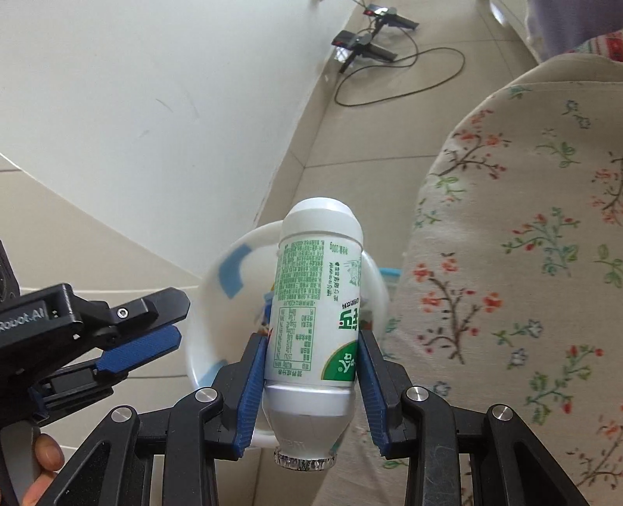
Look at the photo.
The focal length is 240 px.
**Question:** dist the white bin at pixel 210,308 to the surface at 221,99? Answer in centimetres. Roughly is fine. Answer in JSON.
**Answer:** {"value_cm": 47}

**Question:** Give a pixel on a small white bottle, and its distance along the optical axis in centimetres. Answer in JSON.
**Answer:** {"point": [317, 311], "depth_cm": 10}

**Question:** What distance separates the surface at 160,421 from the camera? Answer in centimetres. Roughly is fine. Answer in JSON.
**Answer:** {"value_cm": 6}

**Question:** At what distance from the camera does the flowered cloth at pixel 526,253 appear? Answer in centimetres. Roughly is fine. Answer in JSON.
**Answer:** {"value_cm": 12}

